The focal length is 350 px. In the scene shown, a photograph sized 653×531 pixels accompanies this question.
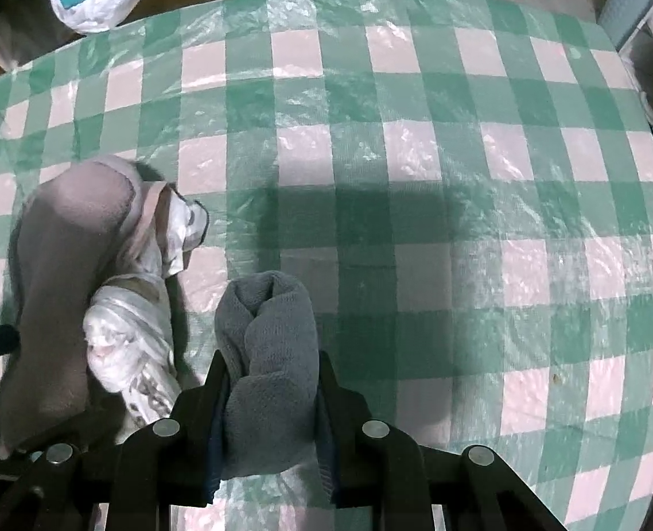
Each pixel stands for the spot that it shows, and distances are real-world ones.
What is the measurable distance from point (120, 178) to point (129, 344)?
0.085 m

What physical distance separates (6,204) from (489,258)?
12.86 inches

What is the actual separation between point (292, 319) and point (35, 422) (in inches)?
5.47

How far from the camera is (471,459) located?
67 millimetres

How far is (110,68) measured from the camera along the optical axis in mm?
189

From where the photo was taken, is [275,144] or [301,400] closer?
[301,400]

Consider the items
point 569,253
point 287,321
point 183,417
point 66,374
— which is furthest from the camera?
point 569,253

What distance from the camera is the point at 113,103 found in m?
0.191

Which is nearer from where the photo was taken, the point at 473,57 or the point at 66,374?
the point at 66,374

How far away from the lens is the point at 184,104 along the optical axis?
7.51 inches

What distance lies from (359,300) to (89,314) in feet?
0.424

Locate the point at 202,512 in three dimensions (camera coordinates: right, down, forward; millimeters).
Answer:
(-62, 135, 149)

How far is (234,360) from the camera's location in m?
0.099

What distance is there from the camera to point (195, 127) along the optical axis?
19.0cm

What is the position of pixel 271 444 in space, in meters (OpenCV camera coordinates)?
(-0.013, 0.048, 0.085)

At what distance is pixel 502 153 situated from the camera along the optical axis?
0.596ft

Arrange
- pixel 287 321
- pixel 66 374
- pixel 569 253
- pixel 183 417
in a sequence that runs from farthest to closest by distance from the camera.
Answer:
1. pixel 569 253
2. pixel 66 374
3. pixel 287 321
4. pixel 183 417

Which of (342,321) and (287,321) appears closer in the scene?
(287,321)

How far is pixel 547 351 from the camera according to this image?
16.5 centimetres

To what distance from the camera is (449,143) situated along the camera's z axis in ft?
0.605

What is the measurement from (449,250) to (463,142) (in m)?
0.063

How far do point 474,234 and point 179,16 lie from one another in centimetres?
23.2

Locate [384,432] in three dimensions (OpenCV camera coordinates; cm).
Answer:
(1.5, 3.9, 7.7)
